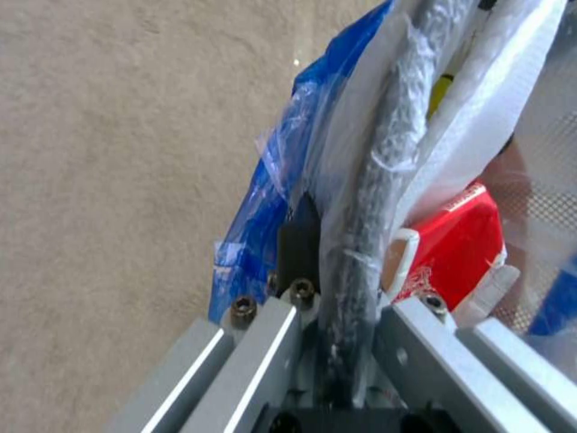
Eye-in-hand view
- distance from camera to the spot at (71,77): 0.363 meters
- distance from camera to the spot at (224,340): 0.081 meters
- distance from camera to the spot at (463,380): 0.062 meters
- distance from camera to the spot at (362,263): 0.083 meters
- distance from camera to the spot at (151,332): 0.375 meters
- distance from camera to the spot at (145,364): 0.368 meters
